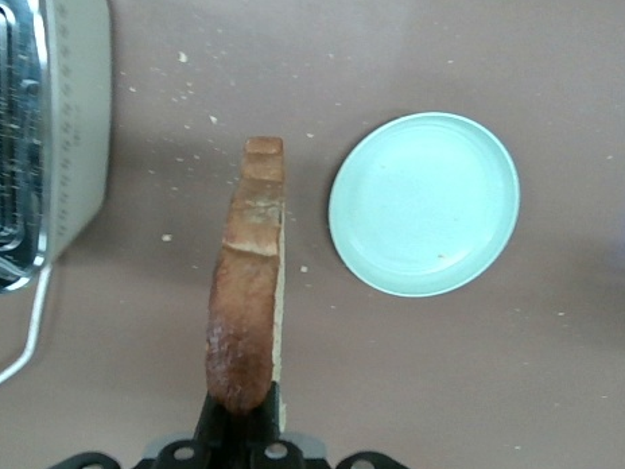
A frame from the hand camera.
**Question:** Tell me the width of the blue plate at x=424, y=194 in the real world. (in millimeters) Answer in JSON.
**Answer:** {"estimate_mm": 201}

